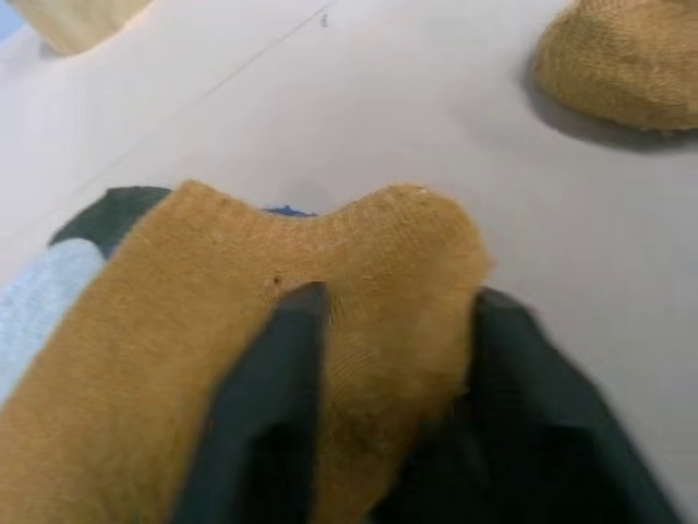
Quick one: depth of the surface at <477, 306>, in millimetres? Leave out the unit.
87

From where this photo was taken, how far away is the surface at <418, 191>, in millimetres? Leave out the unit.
112

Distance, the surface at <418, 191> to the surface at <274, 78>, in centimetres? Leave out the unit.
14.2

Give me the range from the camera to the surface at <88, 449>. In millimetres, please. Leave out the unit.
87

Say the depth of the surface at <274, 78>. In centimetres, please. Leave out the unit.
21.8

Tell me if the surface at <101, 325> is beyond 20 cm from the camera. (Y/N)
N

